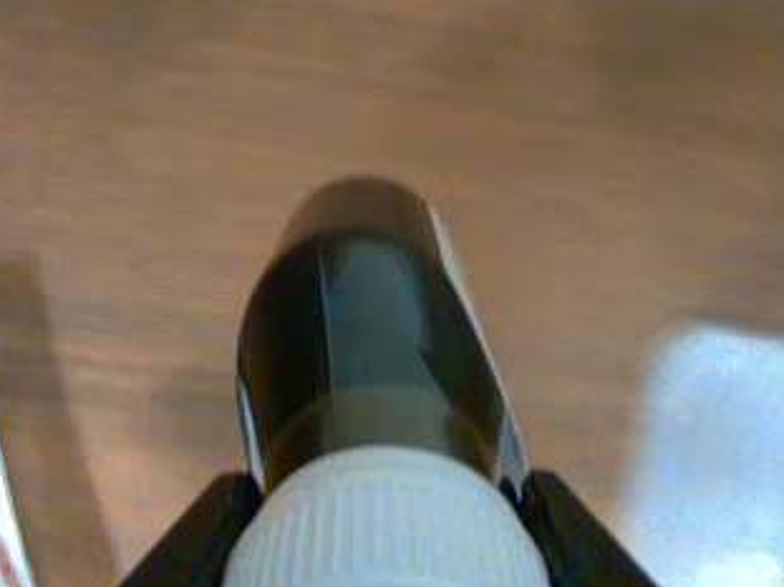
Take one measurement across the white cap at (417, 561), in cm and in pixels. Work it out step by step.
Actual size ≈ 2.9 cm
Edge pixels: (228, 561), (543, 561)
Size in the image = 543 - 228 = 315 px
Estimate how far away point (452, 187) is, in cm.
26.3
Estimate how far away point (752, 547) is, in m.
0.27
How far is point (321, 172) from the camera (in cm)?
26.1
